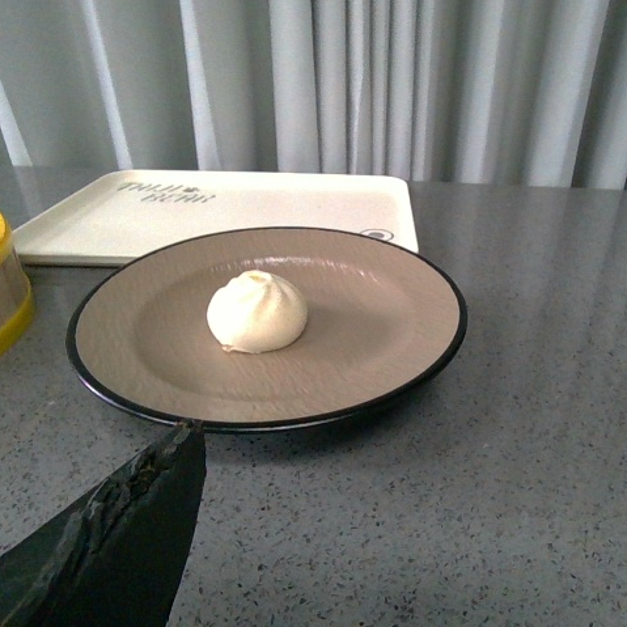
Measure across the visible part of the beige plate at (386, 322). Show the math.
Real span: about 20.9 cm
Edge pixels: (68, 347), (465, 311)
Span in the image = sqrt((465 - 68)^2 + (347 - 311)^2) = 399 px
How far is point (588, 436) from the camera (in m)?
0.279
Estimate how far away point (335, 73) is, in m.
0.635
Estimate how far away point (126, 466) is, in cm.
8.4
